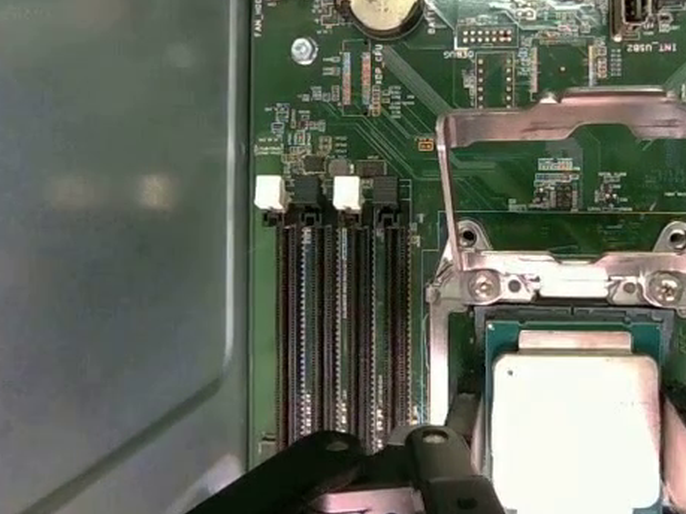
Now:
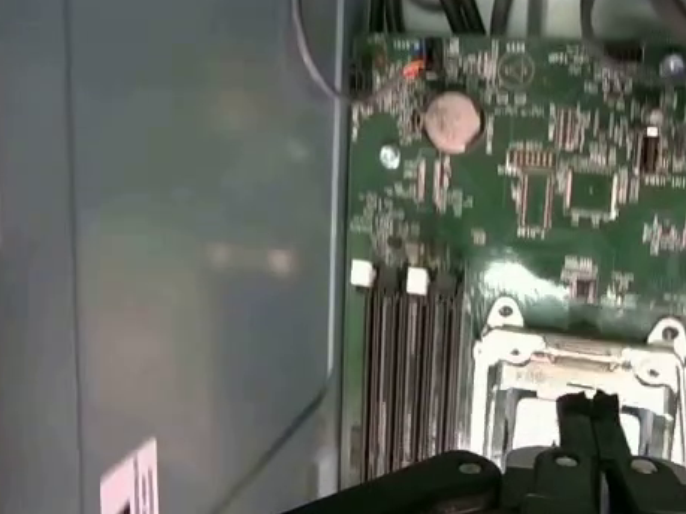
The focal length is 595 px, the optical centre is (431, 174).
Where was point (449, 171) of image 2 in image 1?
[381, 62]
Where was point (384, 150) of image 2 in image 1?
[297, 43]
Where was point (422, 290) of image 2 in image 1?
[355, 204]
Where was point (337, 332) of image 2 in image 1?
[238, 296]
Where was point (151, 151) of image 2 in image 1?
out of view
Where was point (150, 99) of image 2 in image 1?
out of view
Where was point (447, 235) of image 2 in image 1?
[384, 146]
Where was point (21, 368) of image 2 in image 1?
out of view
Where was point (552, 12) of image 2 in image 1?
out of view
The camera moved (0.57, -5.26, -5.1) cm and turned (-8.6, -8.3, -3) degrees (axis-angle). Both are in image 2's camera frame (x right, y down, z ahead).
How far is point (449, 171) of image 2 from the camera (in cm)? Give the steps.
Same point in image 1: (381, 62)
Lens distortion: small
Without the rotation = (381, 62) rotated by (8.6, 8.3, 3) degrees = (476, -34)
Disparity in y = -34 − 171 = -205 px
Pixels from centre = -34 − 174 = -208 px
Depth = (focal length × move down − pixels from centre × move ahead) ÷ disparity = (595 × (-5.26) − (-208) × (-5.1)) ÷ (-205) = (-3129.7 − 1060.8) ÷ (-205) = -4190.5 ÷ (-205) = 20.4 cm
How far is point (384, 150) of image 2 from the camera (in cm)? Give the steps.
Same point in image 1: (297, 43)
Lens distortion: small
Without the rotation = (297, 43) rotated by (8.6, 8.3, 3) degrees = (391, -56)
Disparity in y = -56 − 150 = -206 px
Pixels from centre = -56 − 174 = -230 px
Depth = (focal length × move down − pixels from centre × move ahead) ÷ disparity = (595 × (-5.26) − (-230) × (-5.1)) ÷ (-206) = (-3129.7 − 1173) ÷ (-206) = -4302.7 ÷ (-206) = 20.9 cm
